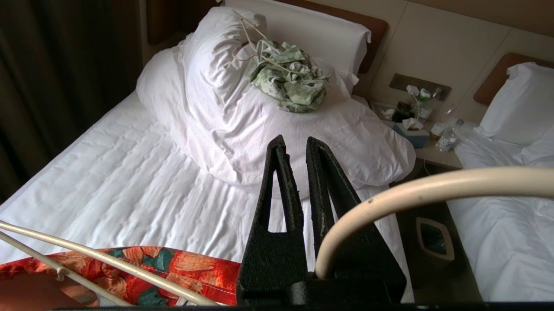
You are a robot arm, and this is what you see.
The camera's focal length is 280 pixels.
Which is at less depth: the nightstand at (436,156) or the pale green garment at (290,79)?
pale green garment
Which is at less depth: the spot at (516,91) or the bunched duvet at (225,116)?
bunched duvet at (225,116)
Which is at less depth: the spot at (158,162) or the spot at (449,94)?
spot at (158,162)
